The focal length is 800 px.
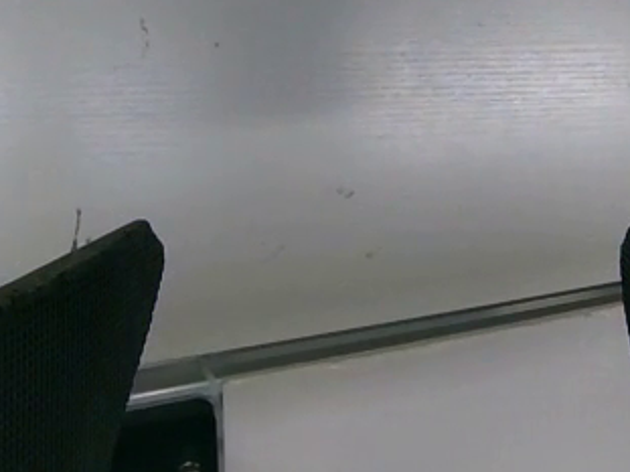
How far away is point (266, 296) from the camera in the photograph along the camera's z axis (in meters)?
0.400

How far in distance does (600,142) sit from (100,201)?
24.8 cm

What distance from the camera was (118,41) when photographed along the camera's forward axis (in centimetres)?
31.4

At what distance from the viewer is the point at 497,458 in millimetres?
513

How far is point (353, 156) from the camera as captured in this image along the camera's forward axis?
36.9 centimetres

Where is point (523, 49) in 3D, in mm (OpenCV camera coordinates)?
(99, -88, 362)

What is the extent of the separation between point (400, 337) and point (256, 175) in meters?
0.133

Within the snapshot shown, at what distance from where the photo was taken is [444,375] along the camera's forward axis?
457 millimetres

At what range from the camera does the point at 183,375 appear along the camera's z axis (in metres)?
0.411

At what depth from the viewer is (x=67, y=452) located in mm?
119

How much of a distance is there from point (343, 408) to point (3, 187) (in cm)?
21.3

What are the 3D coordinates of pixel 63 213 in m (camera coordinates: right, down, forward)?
(-0.104, -0.010, 0.349)

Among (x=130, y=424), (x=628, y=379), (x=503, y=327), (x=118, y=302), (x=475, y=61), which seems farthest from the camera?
(x=628, y=379)

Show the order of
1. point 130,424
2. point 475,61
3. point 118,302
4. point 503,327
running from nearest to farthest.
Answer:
1. point 118,302
2. point 475,61
3. point 130,424
4. point 503,327

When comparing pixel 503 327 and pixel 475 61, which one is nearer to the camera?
pixel 475 61

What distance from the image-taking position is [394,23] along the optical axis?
0.337 metres

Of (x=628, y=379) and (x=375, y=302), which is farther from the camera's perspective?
(x=628, y=379)

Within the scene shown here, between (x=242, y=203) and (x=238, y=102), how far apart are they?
50 mm

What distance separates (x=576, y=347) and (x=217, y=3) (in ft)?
0.987

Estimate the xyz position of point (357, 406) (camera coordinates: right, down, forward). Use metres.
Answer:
(0.025, 0.092, 0.451)

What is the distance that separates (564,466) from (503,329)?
0.149 m

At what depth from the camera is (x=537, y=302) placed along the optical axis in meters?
0.456
